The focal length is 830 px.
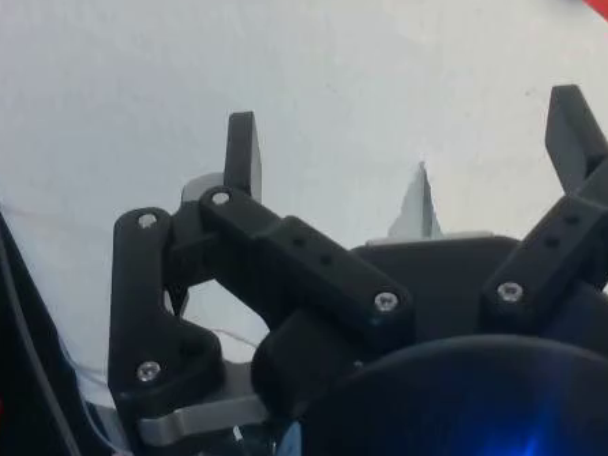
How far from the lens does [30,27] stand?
0.605 metres

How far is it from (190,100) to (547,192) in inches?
12.30

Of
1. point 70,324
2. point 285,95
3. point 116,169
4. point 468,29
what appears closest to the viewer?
point 468,29

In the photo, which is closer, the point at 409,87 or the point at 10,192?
the point at 409,87

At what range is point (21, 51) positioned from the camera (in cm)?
62.0

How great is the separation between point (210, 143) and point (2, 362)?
0.717m

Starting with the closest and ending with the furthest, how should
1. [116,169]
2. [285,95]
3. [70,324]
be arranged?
[285,95], [116,169], [70,324]

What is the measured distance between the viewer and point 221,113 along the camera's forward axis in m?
0.661

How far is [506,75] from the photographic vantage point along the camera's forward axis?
0.630 metres

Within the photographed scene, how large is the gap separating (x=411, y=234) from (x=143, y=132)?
0.838 feet

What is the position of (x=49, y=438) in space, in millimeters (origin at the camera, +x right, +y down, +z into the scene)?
(-354, 294, 1159)

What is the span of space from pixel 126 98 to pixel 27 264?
23.5 cm

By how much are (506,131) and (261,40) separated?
0.694 ft

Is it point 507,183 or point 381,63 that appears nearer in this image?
point 381,63

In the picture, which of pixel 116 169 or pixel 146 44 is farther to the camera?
pixel 116 169

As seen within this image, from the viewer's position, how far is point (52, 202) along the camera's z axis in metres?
0.733

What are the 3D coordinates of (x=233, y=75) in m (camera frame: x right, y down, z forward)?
(-0.054, -0.117, 0.633)

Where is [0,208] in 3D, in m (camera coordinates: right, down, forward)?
(-0.269, -0.017, 0.737)

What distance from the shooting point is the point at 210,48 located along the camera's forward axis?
616mm

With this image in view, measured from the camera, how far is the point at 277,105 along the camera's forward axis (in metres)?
0.653

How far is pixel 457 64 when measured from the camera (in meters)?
0.624

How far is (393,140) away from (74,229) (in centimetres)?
30.3

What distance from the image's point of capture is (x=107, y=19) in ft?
1.969
